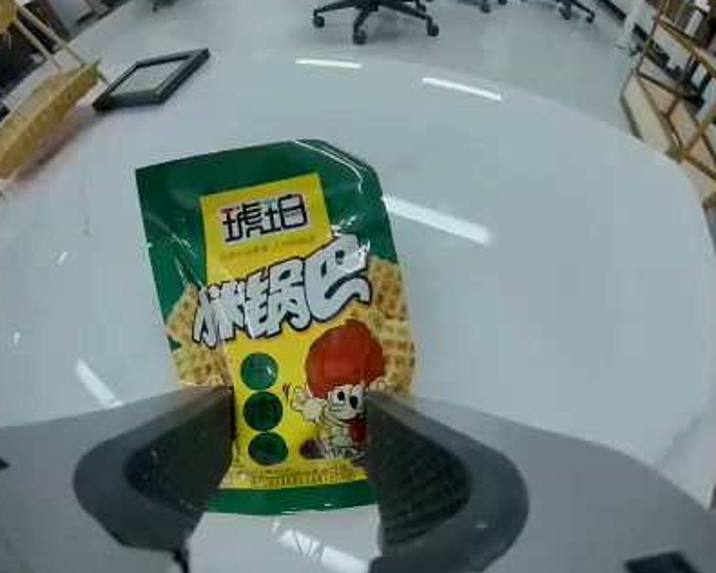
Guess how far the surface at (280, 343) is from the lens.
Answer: 10.2 centimeters
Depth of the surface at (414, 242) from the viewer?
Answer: 16.4 centimeters
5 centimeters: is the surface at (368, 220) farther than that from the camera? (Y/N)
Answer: Y
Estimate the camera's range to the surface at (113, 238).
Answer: 16.2 centimeters
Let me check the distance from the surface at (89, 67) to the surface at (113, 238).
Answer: 28.9 centimeters
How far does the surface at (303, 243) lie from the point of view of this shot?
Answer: 10.9 centimeters
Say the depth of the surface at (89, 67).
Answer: 18.2 centimeters
